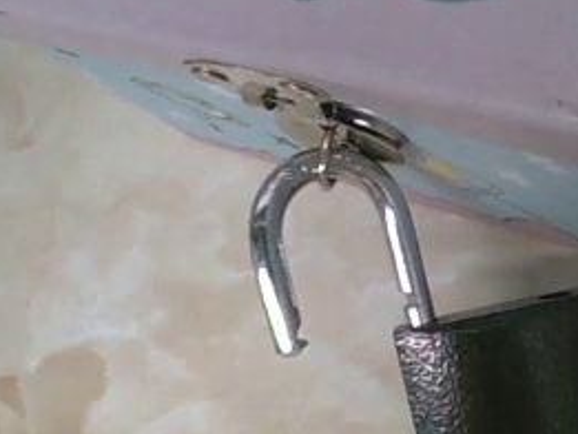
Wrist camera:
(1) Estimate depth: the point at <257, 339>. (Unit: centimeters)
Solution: 18.7
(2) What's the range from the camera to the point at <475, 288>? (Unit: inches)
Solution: 6.3
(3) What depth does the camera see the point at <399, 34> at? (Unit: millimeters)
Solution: 94
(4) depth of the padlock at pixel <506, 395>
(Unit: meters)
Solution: 0.127
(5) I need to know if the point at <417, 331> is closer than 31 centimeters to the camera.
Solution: Yes
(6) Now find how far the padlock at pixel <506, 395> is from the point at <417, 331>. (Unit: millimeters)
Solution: 17
